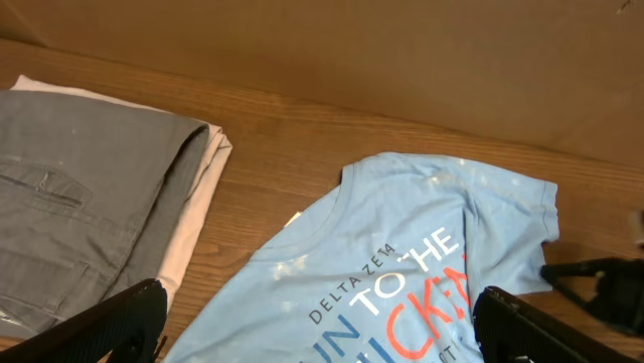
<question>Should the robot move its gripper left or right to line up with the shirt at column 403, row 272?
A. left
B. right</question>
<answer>B</answer>
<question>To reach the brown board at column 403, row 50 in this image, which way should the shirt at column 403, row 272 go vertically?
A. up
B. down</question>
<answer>A</answer>
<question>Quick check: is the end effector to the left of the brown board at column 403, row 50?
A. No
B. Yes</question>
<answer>B</answer>
